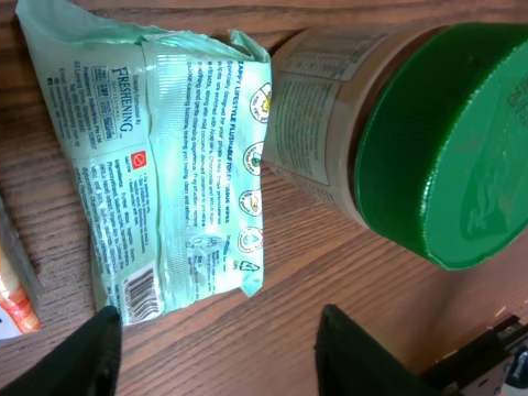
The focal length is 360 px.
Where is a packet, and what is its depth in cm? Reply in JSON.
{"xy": [157, 92], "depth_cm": 10.4}
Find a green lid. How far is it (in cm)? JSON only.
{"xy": [460, 155], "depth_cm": 8.4}
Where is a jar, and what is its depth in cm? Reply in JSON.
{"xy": [418, 109], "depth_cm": 8.5}
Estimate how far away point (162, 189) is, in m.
0.12
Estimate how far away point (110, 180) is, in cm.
11.1
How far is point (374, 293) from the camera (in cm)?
24.7
